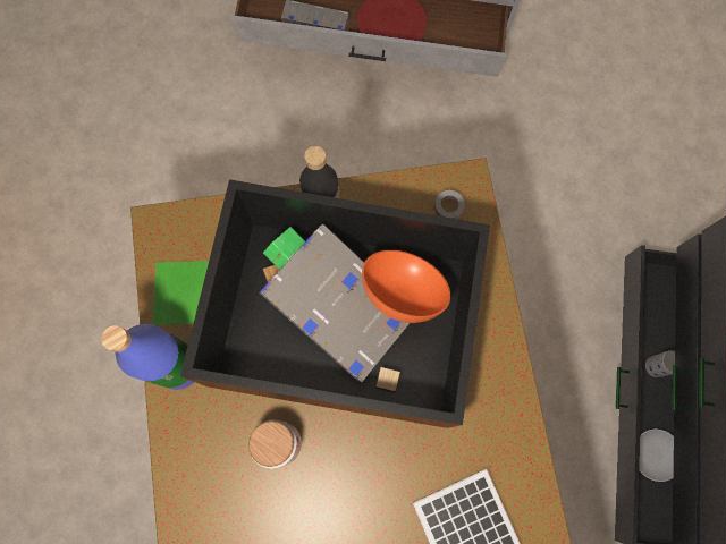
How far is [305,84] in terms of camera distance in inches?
87.95

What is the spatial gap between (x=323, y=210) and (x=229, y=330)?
27.0 cm

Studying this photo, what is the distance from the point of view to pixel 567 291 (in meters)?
2.061

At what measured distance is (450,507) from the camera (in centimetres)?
105.1

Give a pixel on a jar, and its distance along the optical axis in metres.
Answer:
(275, 443), 0.981 metres

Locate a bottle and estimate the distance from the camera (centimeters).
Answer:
(149, 354), 90.3 centimeters

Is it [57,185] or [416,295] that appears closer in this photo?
[416,295]

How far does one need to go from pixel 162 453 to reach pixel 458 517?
1.576 ft

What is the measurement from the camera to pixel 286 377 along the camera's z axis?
3.656 ft

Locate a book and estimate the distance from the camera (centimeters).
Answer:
[332, 304], 105.0 centimeters

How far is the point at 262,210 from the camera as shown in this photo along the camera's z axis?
1093 mm

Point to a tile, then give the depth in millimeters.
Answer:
[177,291], 1151 millimeters

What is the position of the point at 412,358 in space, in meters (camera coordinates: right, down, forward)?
(0.083, 0.146, 1.123)

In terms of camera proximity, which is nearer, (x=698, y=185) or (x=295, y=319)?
(x=295, y=319)

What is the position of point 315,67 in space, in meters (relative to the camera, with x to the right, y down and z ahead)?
(-0.156, -0.683, 2.250)

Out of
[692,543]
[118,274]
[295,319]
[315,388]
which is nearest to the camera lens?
[295,319]

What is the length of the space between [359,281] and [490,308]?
24.6 centimetres

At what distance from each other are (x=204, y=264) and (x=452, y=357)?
0.449 metres

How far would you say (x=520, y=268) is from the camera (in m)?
2.079

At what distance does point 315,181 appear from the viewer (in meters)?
1.019

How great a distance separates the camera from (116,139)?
2.179 metres
